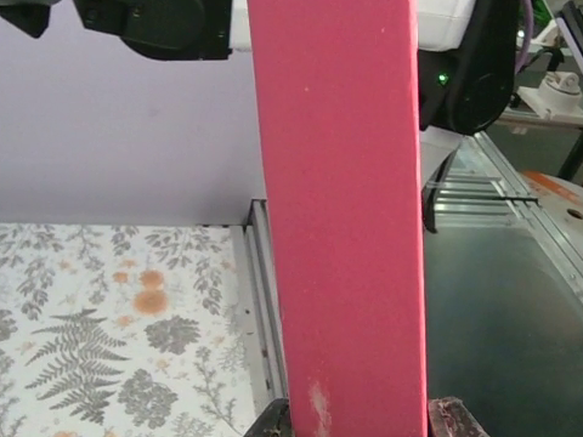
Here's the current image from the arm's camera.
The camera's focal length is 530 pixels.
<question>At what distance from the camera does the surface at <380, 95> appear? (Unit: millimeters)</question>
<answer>65 mm from the camera.</answer>
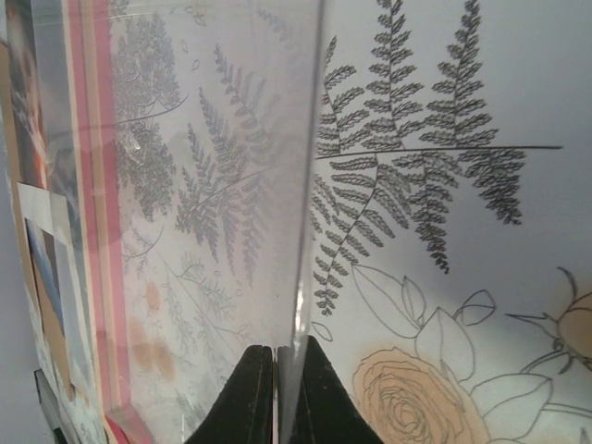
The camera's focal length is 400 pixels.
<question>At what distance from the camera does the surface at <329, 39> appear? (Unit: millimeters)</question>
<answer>110 mm from the camera.</answer>
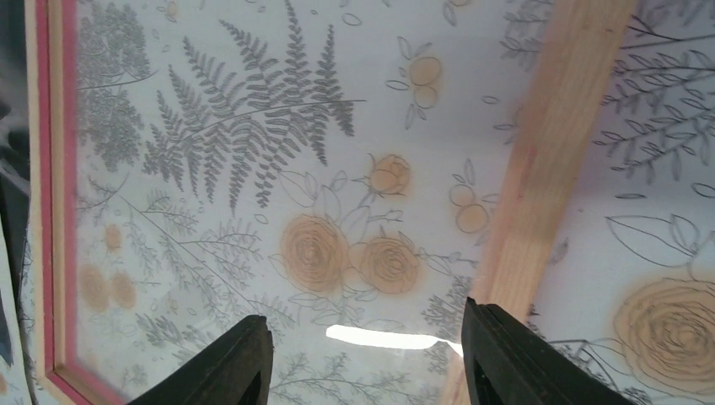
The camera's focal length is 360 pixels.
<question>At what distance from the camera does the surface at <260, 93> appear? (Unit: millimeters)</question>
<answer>182 mm from the camera.</answer>
